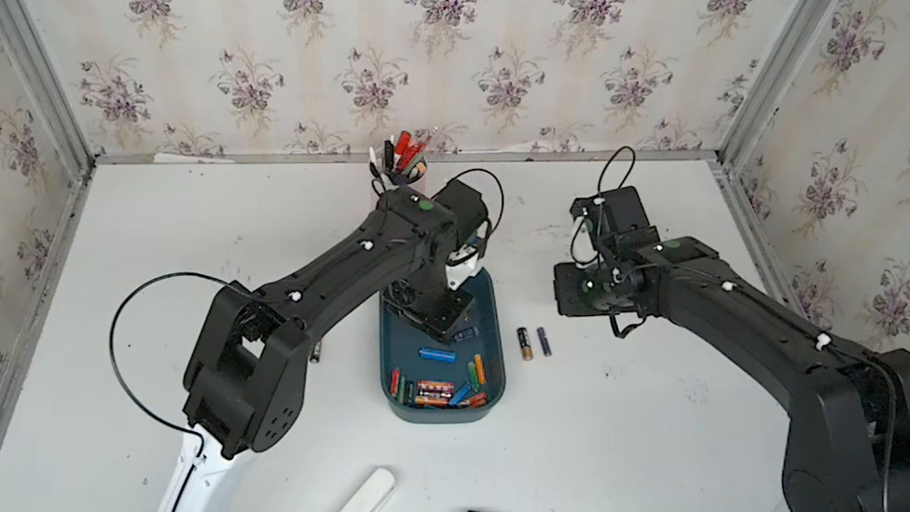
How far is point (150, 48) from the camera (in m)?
1.090
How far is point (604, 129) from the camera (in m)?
1.242
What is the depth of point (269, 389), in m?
0.554
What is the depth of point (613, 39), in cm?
110.7
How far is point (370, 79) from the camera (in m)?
1.158
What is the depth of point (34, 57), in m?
1.064
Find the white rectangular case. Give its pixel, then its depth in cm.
(374, 491), 82.7 cm
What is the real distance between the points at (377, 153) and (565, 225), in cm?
34.0
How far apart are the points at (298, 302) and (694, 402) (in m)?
0.637
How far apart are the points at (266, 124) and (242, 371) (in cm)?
71.9
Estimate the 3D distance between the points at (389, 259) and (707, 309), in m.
0.285
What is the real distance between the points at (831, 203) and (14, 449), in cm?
121.8
